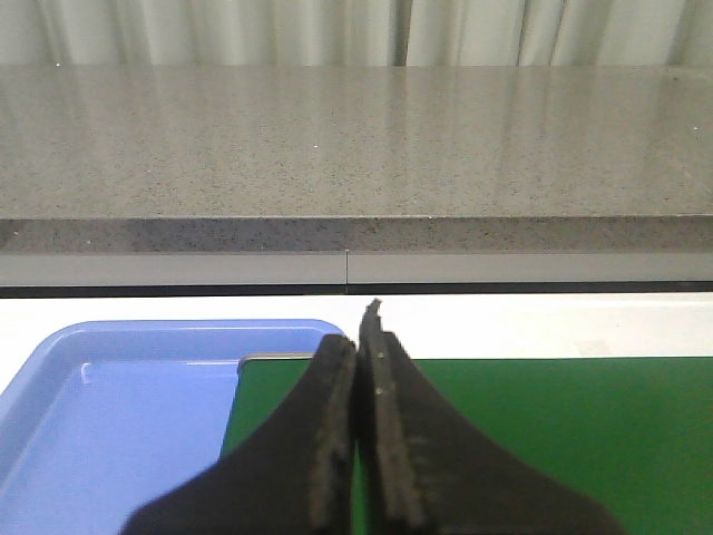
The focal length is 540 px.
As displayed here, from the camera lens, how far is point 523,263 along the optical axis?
0.572 meters

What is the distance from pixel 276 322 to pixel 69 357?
0.177 meters

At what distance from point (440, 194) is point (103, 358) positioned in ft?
1.181

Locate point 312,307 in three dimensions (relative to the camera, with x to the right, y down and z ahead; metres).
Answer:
(-0.046, 0.066, 0.562)

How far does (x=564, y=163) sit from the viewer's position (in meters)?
0.655

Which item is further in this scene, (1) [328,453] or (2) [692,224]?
(2) [692,224]

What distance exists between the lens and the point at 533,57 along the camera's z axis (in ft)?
3.597

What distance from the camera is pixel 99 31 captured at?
1.073m

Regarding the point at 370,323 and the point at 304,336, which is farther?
the point at 304,336

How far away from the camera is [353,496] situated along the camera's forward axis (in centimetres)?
14.4

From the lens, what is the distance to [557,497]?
58mm

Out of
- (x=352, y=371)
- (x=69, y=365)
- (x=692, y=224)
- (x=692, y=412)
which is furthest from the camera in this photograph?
(x=692, y=224)

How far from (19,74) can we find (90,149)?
1.626 ft

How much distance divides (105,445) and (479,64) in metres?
0.966

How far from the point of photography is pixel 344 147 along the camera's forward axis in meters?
0.701

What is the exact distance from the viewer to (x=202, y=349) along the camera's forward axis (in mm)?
483

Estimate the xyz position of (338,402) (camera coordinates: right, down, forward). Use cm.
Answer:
(-0.3, 2.4, 8.3)

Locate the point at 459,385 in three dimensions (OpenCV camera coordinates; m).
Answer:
(0.069, 0.096, 0.371)

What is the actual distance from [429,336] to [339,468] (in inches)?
18.33

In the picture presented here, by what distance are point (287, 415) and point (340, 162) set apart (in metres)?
0.589

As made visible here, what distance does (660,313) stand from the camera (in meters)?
0.556

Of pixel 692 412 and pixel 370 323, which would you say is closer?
pixel 370 323

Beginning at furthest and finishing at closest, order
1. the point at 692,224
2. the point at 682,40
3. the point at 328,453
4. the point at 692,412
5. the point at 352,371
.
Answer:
the point at 682,40 → the point at 692,224 → the point at 692,412 → the point at 352,371 → the point at 328,453
